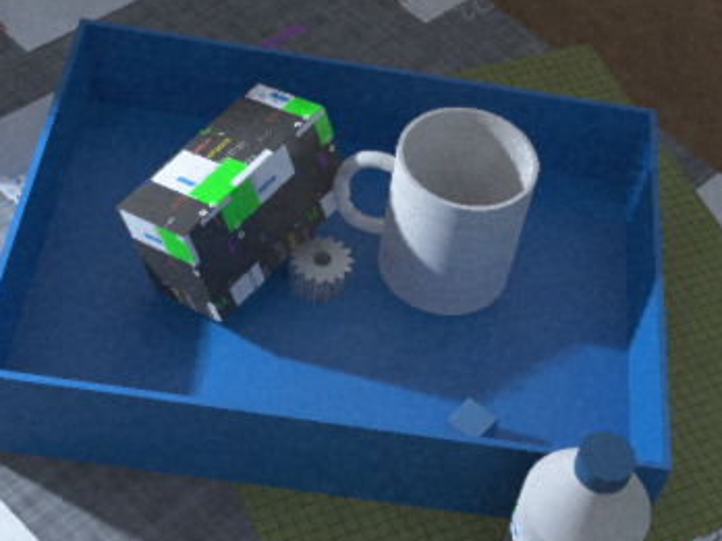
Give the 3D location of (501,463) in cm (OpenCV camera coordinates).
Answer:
(8.0, 11.1, 85.6)

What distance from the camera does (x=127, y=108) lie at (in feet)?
3.552

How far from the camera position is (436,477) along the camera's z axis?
874 millimetres

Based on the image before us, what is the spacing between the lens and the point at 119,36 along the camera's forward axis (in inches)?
40.72

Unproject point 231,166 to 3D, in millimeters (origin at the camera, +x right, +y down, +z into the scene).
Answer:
(-79, -64, 929)

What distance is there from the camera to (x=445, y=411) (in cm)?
94.3

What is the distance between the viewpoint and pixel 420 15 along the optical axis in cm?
119.4

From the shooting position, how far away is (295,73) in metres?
1.043

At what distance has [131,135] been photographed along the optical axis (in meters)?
1.066

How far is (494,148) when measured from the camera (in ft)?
3.219

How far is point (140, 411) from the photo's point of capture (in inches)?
33.48

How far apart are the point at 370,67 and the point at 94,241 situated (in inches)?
8.67

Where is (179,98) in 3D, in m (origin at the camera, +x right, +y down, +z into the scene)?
(-0.128, -0.122, 1.073)
